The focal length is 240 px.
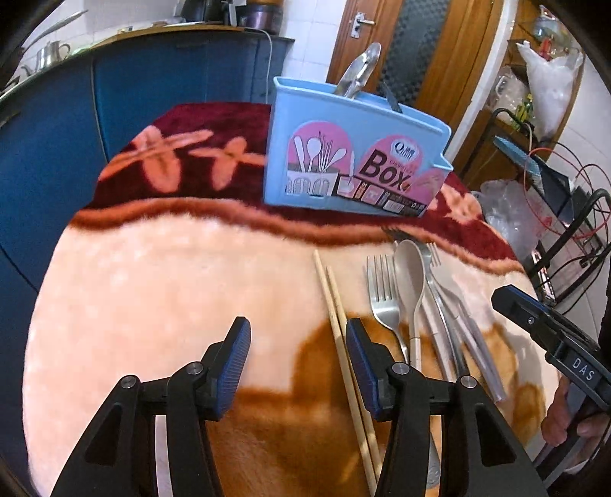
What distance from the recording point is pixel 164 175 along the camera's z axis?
0.693 ft

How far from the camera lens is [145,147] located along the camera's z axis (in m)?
0.24

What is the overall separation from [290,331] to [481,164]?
0.91 meters

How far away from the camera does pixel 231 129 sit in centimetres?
29.3

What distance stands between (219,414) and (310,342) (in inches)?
3.06

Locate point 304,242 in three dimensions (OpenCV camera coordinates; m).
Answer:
(0.003, -0.015, 0.183)

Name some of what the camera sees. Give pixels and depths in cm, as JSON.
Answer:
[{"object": "light blue utensil box", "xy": [354, 152], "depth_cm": 17.1}, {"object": "beige spoon", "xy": [411, 275], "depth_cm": 16.3}, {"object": "metal spoon", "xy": [359, 72], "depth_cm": 15.8}]

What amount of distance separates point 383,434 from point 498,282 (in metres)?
0.23

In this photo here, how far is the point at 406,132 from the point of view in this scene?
0.514ft

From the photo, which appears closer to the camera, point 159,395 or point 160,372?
point 159,395

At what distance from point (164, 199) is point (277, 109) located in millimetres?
124

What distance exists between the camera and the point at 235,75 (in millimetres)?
774

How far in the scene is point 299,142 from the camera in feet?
0.54

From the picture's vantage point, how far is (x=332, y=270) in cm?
17.2

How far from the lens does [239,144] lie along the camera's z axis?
0.874 feet

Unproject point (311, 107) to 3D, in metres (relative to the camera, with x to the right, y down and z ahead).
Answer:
(0.008, -0.108, 0.141)

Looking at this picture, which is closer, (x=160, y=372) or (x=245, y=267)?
(x=160, y=372)
